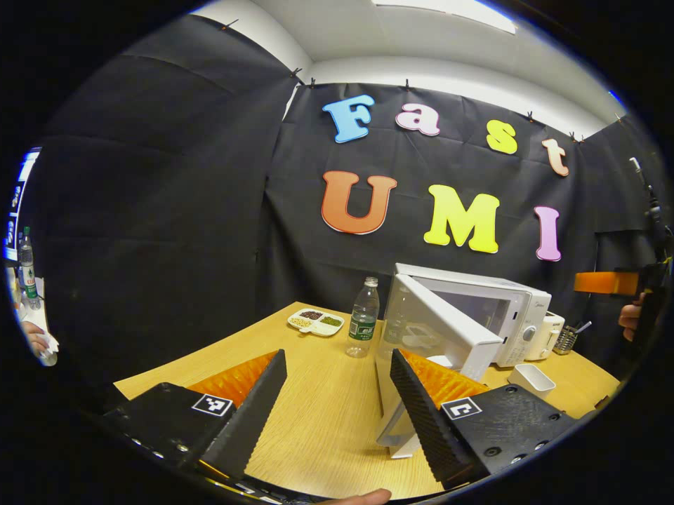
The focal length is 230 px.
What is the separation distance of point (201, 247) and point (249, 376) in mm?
717

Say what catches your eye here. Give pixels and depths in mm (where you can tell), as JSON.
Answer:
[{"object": "divided snack dish", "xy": [316, 321], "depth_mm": 619}, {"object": "water bottle", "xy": [363, 317]}]

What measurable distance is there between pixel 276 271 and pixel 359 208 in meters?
0.44

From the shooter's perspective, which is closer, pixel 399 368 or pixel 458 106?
pixel 399 368

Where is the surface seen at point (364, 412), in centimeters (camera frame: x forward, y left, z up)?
(27.3, -4.0, -29.1)

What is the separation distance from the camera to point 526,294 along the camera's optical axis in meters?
0.36

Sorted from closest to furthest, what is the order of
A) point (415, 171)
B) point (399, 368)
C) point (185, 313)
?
1. point (399, 368)
2. point (185, 313)
3. point (415, 171)

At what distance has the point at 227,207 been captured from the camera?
0.73 m

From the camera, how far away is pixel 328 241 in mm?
876

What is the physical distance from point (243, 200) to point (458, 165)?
92.1cm

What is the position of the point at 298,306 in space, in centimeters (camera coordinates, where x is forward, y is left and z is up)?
(76.2, 13.6, -21.7)

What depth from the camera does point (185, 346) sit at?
62.4 cm

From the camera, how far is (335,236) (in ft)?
2.87

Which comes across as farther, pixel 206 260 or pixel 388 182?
pixel 388 182

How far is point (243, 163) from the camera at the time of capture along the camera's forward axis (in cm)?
74.7

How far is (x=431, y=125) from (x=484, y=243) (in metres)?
0.68

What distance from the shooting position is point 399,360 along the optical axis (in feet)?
0.41

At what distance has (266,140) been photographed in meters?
0.81
